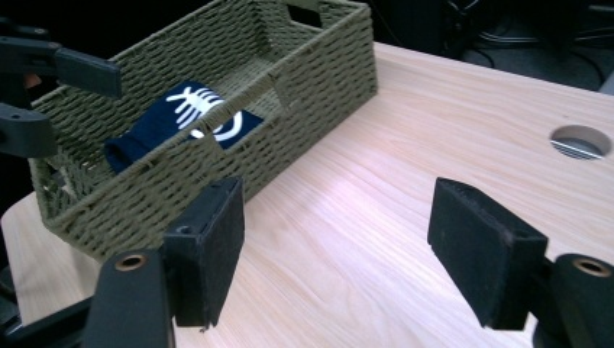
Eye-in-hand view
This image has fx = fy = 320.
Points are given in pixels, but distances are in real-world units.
* **dist point [310, 208] to point [48, 132]:** 9.3 inches.
* **dist point [566, 47] to point [264, 276]:** 59.6 inches.
* **dist point [267, 297] to point [242, 55]:** 17.0 inches.
* **which nearer point [48, 132] or point [267, 297]:** Point [48, 132].
